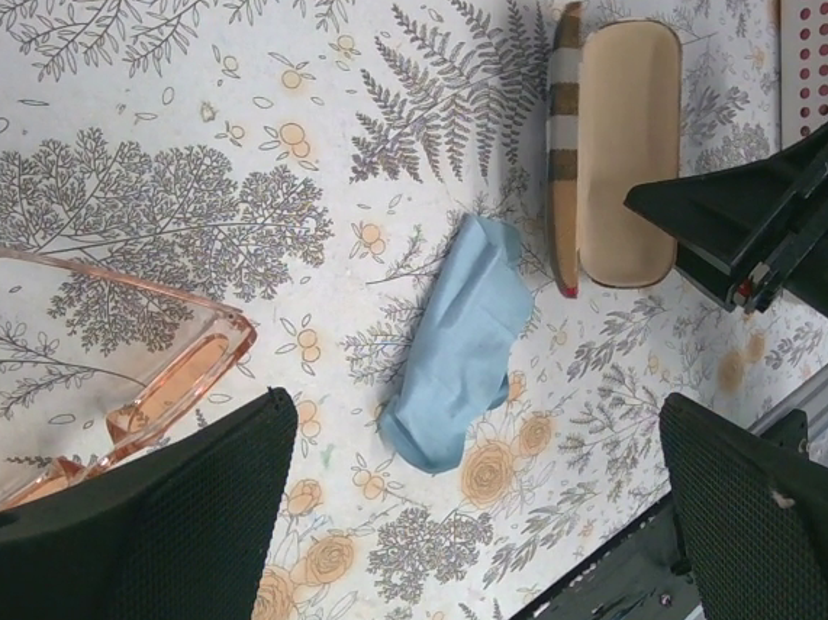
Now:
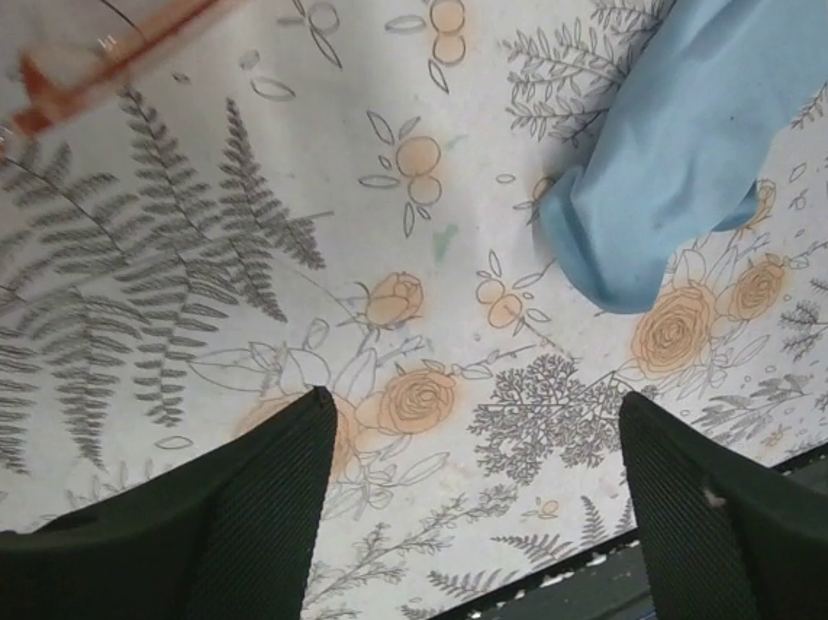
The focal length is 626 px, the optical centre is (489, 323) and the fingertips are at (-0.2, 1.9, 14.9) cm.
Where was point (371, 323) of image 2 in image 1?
[292, 514]
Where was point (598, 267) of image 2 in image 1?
[421, 448]
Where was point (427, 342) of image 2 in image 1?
[328, 518]
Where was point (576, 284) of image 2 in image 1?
[411, 462]
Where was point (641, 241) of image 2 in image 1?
[444, 426]
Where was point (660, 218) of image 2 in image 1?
[452, 411]
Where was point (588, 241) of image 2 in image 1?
[411, 435]
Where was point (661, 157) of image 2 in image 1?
[442, 379]
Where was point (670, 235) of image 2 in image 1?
[462, 418]
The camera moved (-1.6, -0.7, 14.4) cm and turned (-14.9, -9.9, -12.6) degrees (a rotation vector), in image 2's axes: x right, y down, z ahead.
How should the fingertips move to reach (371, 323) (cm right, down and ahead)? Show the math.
Match in image 1: (292, 514)
Lens distortion: small, but the point shifts too little to triangulate reliably
Estimated depth ≈ 19.1 cm
Right of the camera = (x - centre x) * depth / focal length = (371 - 489) * 19.1 / 626 = -3.6 cm
Down from the camera = (y - centre y) * depth / focal length = (323 - 323) * 19.1 / 626 = 0.0 cm
From the fingertips = (right, down, depth) - fingertips = (-3.6, 0.0, 19.1) - (-0.2, 1.9, 14.9) = (-3.4, -1.9, 4.2) cm
Between the fingers? no
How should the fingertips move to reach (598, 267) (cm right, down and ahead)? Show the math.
Match in image 1: (421, 448)
Lens distortion: small
Corrected for the turn = (421, 448) rotated by (14.9, 9.9, 12.6) degrees = (522, 279)
Disparity in x = 522 - 598 = -76 px
Pixels from centre = 522 - 489 = 33 px
Depth = (focal length * move right - pixels from centre * move ahead) / disparity = (626 * (-1.6) - 33 * 14.4) / (-76) = (-1001.6 - 475.2) / (-76) = -1476.8 / (-76) = 19.4 cm
Right of the camera = (x - centre x) * depth / focal length = (598 - 489) * 19.4 / 626 = 3.4 cm
Down from the camera = (y - centre y) * depth / focal length = (267 - 323) * 19.4 / 626 = -1.7 cm
From the fingertips = (right, down, depth) - fingertips = (3.4, -1.7, 19.4) - (-0.2, 1.9, 14.9) = (3.6, -3.6, 4.5) cm
Between the fingers? no
